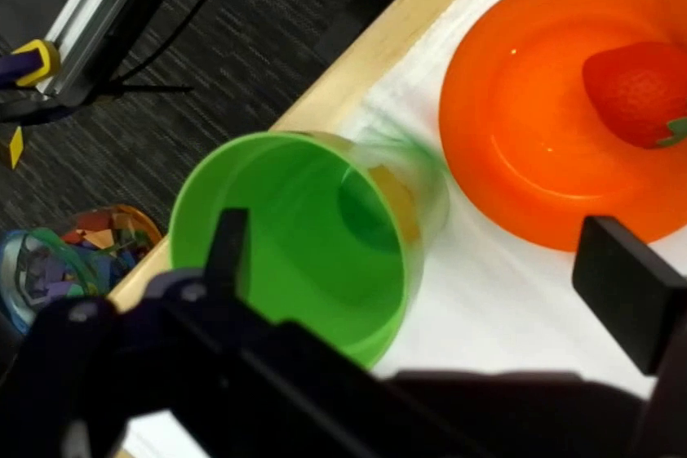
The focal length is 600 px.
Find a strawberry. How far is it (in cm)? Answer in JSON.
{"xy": [641, 92], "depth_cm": 24.5}
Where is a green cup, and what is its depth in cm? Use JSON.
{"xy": [307, 229], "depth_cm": 31.1}
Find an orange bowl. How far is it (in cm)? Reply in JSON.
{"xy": [511, 146], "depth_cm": 30.2}
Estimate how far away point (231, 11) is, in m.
1.340
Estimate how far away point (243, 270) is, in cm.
13.3
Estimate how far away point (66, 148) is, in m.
1.559
